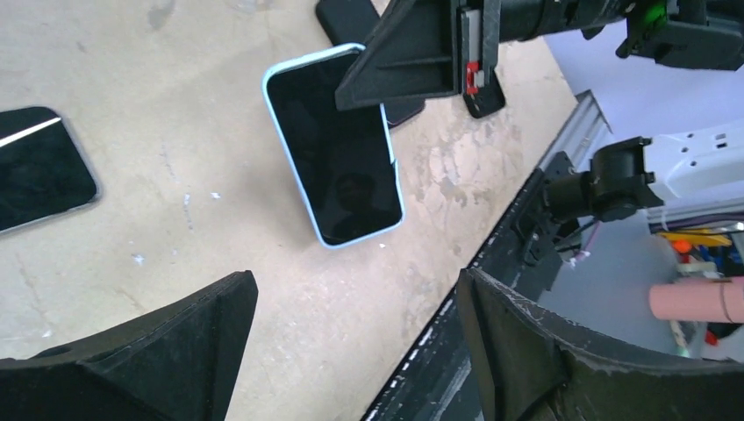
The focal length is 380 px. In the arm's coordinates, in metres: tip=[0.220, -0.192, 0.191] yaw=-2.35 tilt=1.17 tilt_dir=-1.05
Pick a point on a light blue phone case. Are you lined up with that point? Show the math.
Light blue phone case: at (313, 57)
Spot straight below the gripper: (240, 294)
Offset right in the image ~ 0.002 m
Offset up in the image ~ 0.141 m
Image right, in the arm's axes = (cos(yaw), sin(yaw)) = (cos(-2.35), sin(-2.35)) = (-0.703, -0.711)
Image up, in the arm's axes = (-sin(yaw), cos(yaw)) = (0.711, -0.703)
Move = offset right * image right + offset up * image up = 0.002 * (-0.703, -0.711) + 0.141 * (0.711, -0.703) = (0.099, -0.101) m
Target = tip + move = (0.220, -0.192) + (0.099, -0.101) = (0.319, -0.293) m
Length of the move = sqrt(0.099**2 + (-0.101)**2) = 0.141 m
Lined up (within 0.02 m)? 0.141 >= 0.02, so no
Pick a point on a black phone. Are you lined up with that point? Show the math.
Black phone: at (47, 181)
Spot straight below the gripper: (240, 294)
Offset right in the image ~ -0.128 m
Offset up in the image ~ 0.064 m
Image right, in the arm's axes = (cos(yaw), sin(yaw)) = (cos(-2.35), sin(-2.35)) = (-0.703, -0.711)
Image up, in the arm's axes = (-sin(yaw), cos(yaw)) = (0.711, -0.703)
Move = offset right * image right + offset up * image up = -0.128 * (-0.703, -0.711) + 0.064 * (0.711, -0.703) = (0.135, 0.046) m
Target = tip + move = (0.220, -0.192) + (0.135, 0.046) = (0.355, -0.146) m
Length of the move = sqrt(0.135**2 + 0.046**2) = 0.143 m
Lined up (within 0.02 m)? 0.143 >= 0.02, so no
